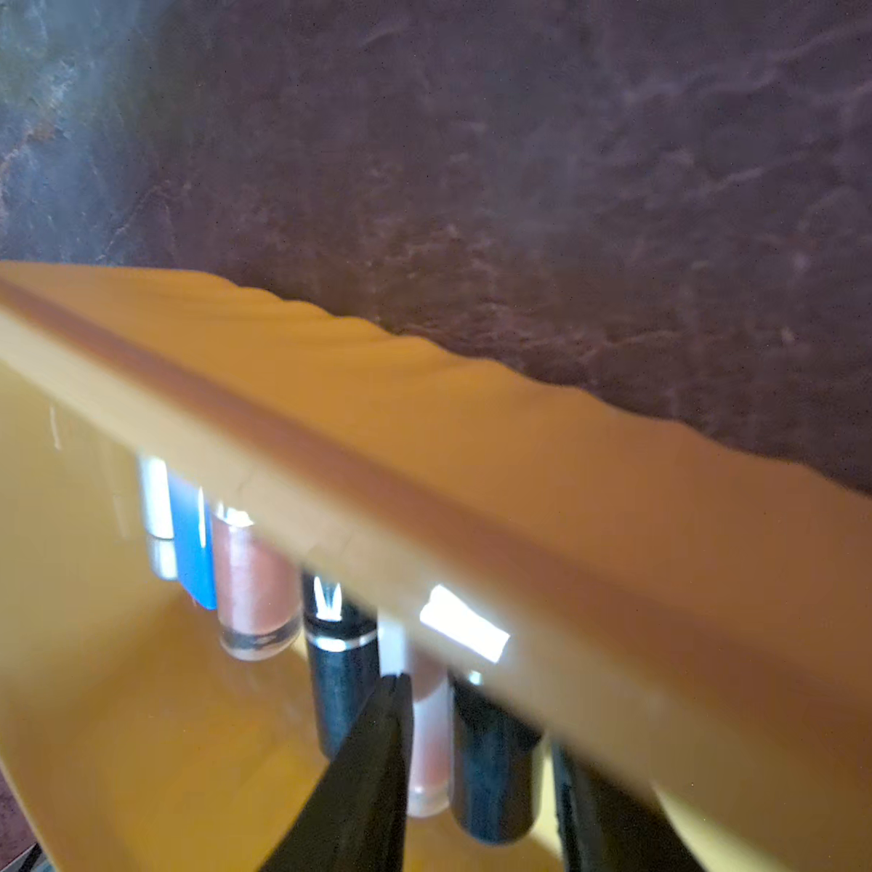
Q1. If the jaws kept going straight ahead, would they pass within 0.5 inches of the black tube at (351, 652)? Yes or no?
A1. No

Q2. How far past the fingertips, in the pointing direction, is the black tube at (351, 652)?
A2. 0.4 inches

